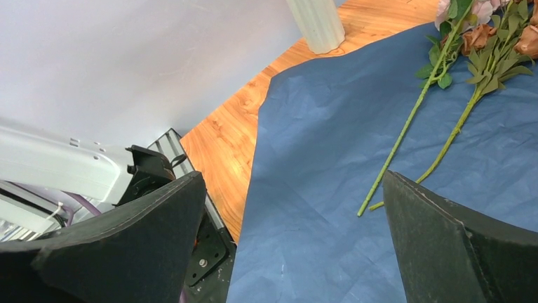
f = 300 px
Would tapping the flower at x=536, y=43 from the right move it closer to the middle of the image?
Answer:
Yes
If every pixel's y were replaced by height minus y, which side would the flower at x=536, y=43 land on, right or left?
Answer:
Right
